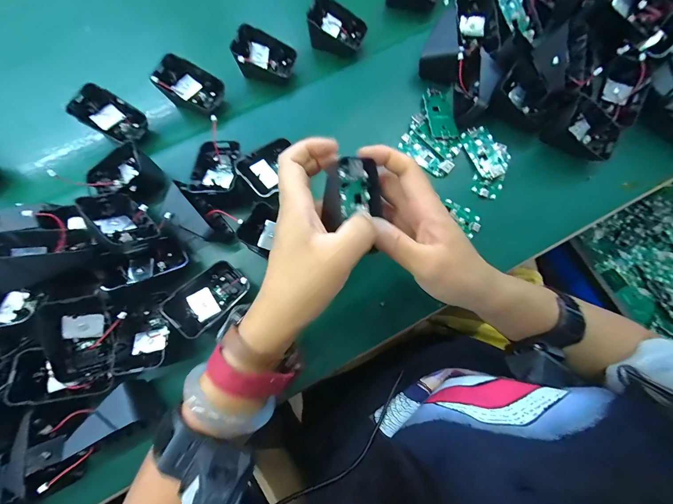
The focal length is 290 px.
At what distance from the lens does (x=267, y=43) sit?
0.339 metres

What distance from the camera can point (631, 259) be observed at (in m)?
0.491

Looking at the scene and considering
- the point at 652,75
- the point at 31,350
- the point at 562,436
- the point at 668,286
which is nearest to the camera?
the point at 562,436

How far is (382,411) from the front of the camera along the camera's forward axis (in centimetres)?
29.3

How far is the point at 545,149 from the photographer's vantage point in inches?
12.61

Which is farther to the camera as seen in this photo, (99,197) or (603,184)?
(603,184)

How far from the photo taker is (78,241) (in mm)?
259

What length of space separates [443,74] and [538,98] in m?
0.105

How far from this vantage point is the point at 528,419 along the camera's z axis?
0.205 meters

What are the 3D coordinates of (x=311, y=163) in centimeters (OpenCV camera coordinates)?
(-1.9, -7.0, 22.7)

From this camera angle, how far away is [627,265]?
487mm

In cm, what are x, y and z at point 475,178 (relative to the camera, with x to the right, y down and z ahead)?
(15.1, -8.0, 31.4)

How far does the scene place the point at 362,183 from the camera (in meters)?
0.215

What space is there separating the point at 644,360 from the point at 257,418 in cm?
32.6

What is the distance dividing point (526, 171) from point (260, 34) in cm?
34.1

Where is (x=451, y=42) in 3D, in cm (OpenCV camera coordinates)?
(12.1, -21.9, 30.3)

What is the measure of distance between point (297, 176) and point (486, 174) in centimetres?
22.2

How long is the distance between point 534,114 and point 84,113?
49.0 centimetres

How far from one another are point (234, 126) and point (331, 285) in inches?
11.21

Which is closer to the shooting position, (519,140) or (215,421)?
(215,421)

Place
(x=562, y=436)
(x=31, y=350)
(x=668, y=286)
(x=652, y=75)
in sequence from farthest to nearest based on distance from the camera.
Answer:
(x=668, y=286)
(x=652, y=75)
(x=31, y=350)
(x=562, y=436)

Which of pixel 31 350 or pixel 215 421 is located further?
pixel 31 350

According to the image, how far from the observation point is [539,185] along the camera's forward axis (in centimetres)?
32.3
